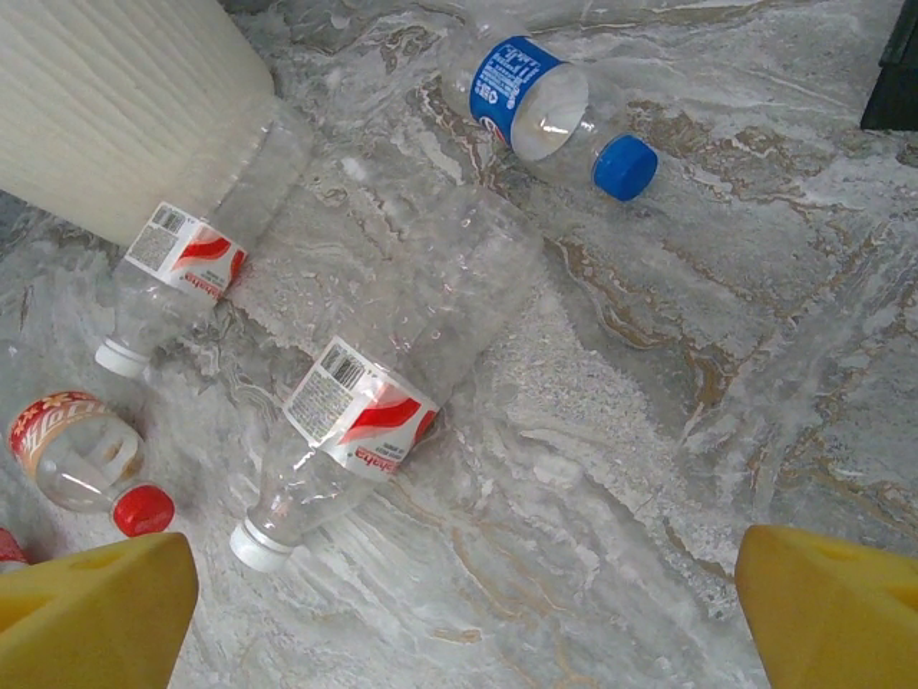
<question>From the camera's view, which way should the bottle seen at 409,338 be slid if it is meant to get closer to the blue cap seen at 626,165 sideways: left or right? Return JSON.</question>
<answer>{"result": "right"}</answer>
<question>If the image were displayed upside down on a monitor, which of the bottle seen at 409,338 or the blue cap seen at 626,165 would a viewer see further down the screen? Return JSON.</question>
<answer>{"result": "the blue cap"}</answer>
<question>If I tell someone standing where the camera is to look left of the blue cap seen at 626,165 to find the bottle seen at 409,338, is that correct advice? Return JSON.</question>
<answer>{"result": "yes"}</answer>
